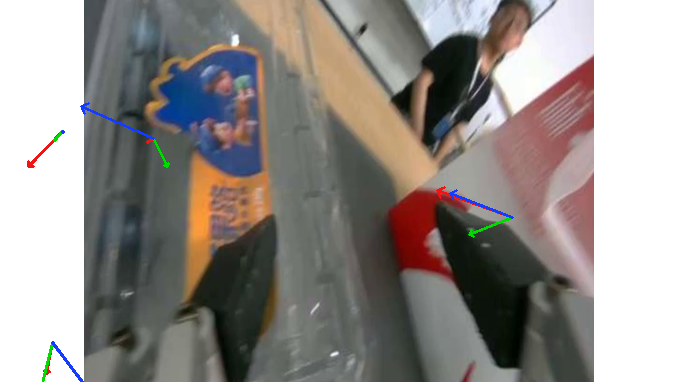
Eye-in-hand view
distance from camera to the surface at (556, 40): 2481 millimetres
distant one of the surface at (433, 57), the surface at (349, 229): The surface at (433, 57)
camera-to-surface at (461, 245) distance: 107 millimetres
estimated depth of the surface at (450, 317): 292 millimetres
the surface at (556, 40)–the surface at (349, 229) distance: 2905 millimetres
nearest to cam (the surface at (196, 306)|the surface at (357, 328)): The surface at (196, 306)
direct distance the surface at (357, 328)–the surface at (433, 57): 1766 millimetres
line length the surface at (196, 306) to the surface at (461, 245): 86 millimetres
